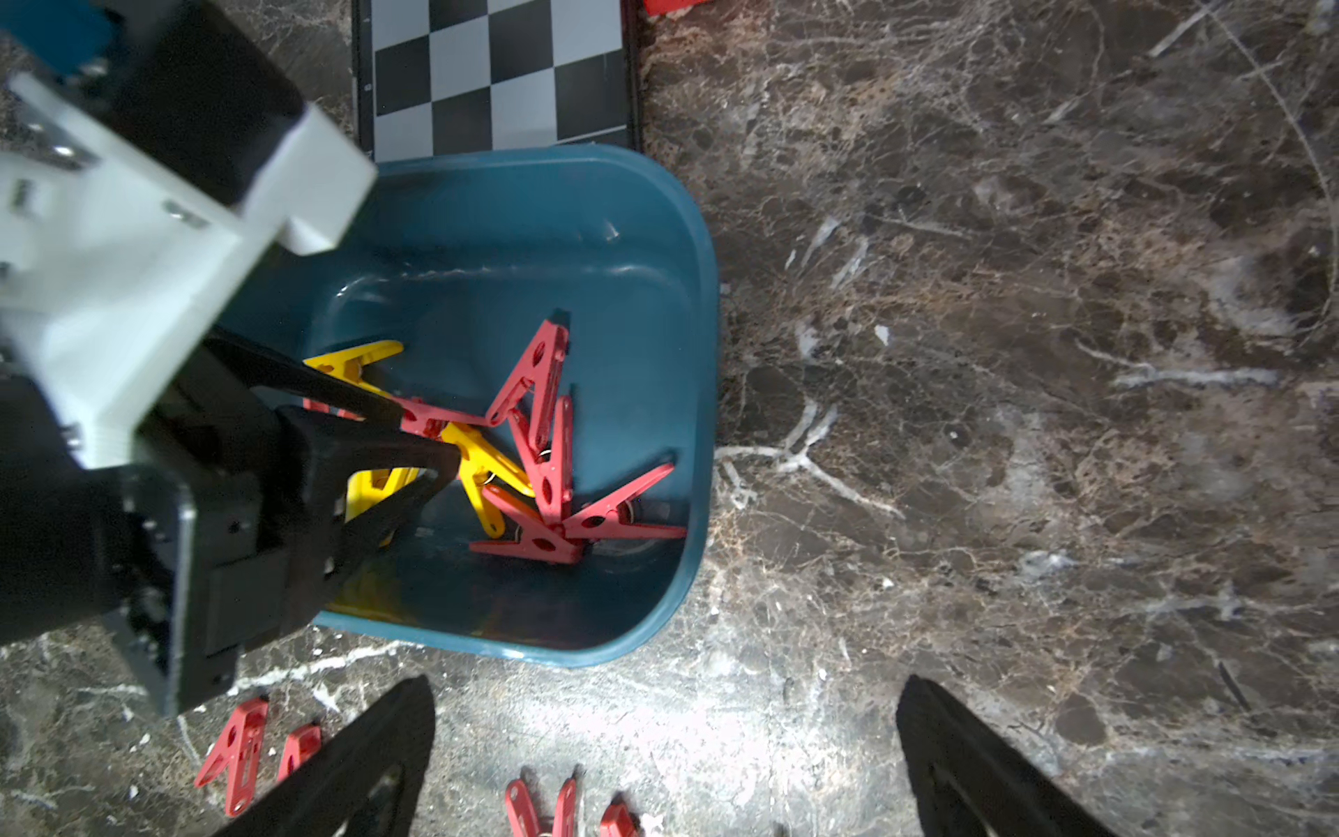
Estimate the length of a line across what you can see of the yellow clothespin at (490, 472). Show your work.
Real size ≈ 2.6 cm
Opposite edges: (462, 486), (512, 462)
Apparent size = √((512 − 462)² + (486 − 462)²) = 55 px
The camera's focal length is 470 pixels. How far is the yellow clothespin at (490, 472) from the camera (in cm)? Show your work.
Distance = focal length × real size ÷ apparent size = 470 × 2.6 ÷ 55 = 22.2 cm
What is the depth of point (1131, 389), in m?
0.18
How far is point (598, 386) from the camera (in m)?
0.22
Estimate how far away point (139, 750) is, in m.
0.29
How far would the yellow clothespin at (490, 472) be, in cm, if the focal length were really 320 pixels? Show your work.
Distance = focal length × real size ÷ apparent size = 320 × 2.6 ÷ 55 = 15.1 cm
